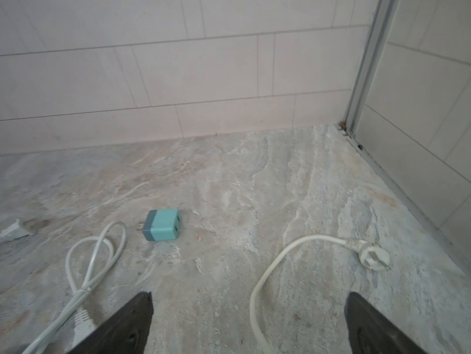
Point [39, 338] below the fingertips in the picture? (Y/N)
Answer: Y.
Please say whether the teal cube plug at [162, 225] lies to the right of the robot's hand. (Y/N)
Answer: N
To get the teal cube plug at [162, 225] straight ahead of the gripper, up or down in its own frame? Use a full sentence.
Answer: To aim directly at the teal cube plug at [162, 225], the end effector must shift, in its own frame, down.
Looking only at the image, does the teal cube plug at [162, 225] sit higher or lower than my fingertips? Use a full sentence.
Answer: In the image, the teal cube plug at [162, 225] appears higher than the fingertips.
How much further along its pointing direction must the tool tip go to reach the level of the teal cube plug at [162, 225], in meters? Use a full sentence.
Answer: The forward offset of the teal cube plug at [162, 225] from the gripper's fingertips along the gripper's pointing direction is 0.178 m.
